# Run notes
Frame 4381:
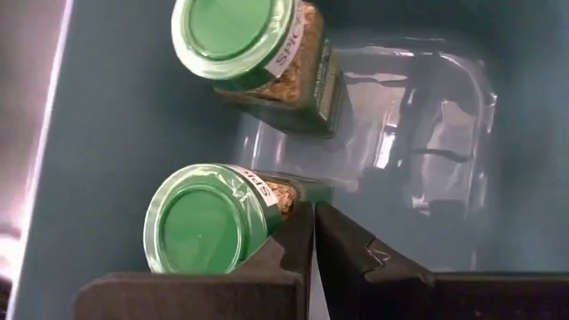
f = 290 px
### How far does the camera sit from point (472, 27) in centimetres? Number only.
15.1

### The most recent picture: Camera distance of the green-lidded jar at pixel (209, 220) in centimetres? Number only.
9.0

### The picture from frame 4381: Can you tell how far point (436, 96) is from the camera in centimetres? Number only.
17.0

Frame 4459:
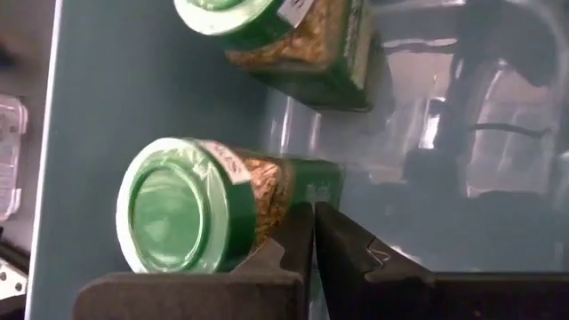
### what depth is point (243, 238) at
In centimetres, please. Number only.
8.3

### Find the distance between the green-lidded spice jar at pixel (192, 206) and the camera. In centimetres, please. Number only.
8.0

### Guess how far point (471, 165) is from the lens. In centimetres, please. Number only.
14.2

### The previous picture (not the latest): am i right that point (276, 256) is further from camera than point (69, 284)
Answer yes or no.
no

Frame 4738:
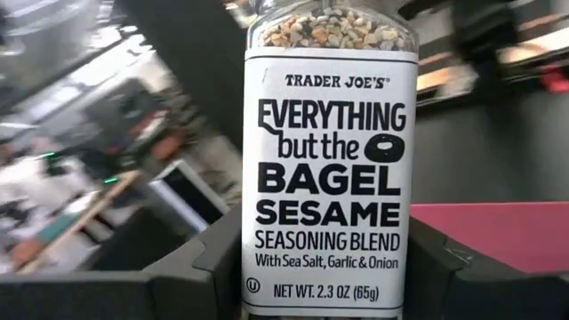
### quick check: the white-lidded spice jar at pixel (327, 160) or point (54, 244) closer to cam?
white-lidded spice jar at pixel (327, 160)

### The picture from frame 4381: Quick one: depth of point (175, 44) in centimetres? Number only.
9.8

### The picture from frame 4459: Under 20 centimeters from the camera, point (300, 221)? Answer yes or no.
yes

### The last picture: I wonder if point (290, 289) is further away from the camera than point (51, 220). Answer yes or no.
no

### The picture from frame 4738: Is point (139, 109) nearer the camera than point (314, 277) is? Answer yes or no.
no

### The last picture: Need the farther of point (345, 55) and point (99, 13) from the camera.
point (99, 13)

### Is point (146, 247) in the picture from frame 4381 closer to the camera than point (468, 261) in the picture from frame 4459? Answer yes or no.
yes

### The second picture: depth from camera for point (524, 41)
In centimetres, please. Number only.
13.3

